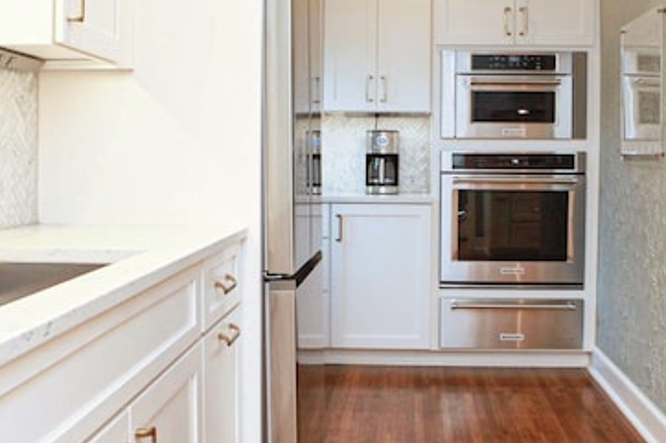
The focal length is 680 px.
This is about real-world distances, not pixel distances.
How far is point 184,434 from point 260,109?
0.89 m

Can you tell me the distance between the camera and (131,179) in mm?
2022

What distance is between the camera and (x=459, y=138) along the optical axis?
3447 mm

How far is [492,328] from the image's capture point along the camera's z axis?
3498 mm

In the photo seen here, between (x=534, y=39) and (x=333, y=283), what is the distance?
1623 millimetres

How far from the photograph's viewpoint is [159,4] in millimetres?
1959

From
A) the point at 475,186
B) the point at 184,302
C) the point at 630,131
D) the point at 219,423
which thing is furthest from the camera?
the point at 475,186

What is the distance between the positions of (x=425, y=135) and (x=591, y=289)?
48.8 inches

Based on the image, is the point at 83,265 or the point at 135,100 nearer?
the point at 83,265

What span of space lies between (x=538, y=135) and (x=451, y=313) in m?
1.01

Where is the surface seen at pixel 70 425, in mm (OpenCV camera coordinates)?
(-368, 285, 1011)

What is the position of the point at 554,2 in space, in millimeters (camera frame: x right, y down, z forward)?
(1134, -1119, 3340)

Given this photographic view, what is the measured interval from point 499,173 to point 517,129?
9.7 inches

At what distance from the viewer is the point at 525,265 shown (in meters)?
3.46

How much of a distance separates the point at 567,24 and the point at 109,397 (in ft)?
9.79

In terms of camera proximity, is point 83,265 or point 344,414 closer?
point 83,265

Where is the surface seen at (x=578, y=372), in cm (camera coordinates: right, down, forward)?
(125, 76, 347)

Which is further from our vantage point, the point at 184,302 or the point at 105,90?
the point at 105,90

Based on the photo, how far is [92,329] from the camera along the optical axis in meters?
1.07

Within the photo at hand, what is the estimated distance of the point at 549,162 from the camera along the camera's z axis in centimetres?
340

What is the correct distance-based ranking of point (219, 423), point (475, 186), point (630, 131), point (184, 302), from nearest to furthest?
point (184, 302)
point (219, 423)
point (630, 131)
point (475, 186)

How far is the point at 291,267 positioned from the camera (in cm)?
200

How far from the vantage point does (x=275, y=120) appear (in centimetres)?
195
